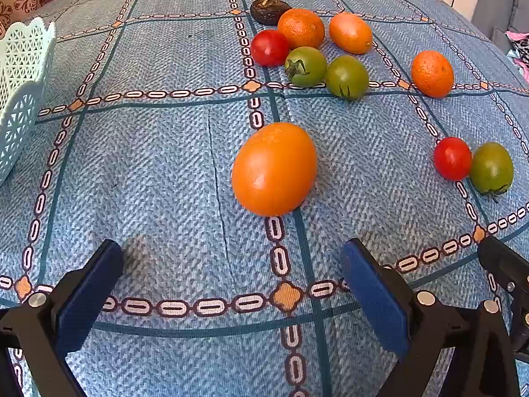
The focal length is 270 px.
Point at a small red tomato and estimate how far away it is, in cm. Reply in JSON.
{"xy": [451, 154], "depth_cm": 11.5}
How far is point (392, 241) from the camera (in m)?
0.110
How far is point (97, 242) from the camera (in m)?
0.113
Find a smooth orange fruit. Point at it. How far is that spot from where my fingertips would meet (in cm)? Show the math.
Where the fingertips would meet: at (228, 237), depth ≈ 13.1 cm
Smooth orange fruit: at (274, 170), depth ≈ 10.2 cm
Forward = object depth - fingertip depth = 10.2 - 13.1 = -2.9 cm
Right of the fingertips ≈ 1.8 cm
Down from the fingertips ≈ -3.4 cm
Total distance = √(forward² + right² + down²) = √((-2.9)² + 1.8² + (-3.4)²) = 4.8 cm
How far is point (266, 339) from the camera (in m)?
0.090
